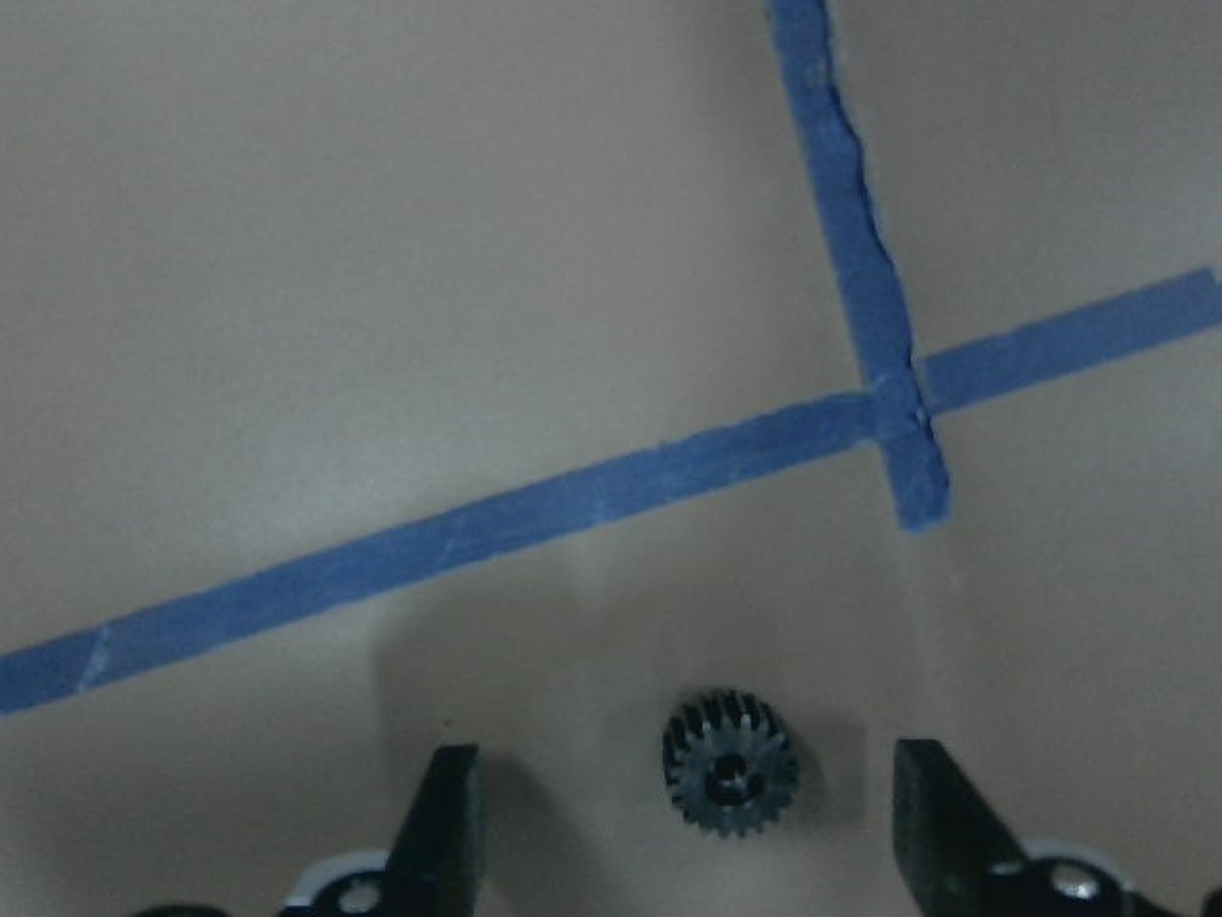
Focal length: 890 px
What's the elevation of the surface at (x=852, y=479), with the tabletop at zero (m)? Approximately 0.000 metres
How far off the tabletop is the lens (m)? Approximately 0.146 metres
